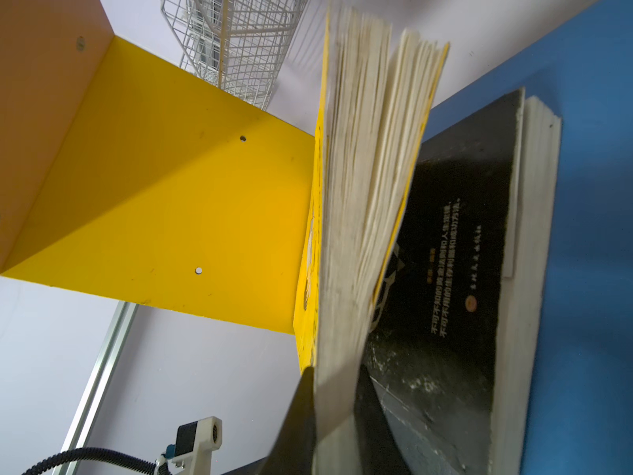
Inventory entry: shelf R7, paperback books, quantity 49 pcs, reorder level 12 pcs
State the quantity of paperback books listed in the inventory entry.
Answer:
49 pcs
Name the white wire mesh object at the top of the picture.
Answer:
a wire basket
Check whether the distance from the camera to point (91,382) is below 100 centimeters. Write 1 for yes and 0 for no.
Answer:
1
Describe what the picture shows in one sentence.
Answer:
A gripper with dark fingers holds a book with worn, pale pages by a yellow panel, with a black-covered book lying on a blue surface and a white wire basket in the background.
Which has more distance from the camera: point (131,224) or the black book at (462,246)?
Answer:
point (131,224)
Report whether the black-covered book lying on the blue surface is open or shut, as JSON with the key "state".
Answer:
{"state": "shut"}
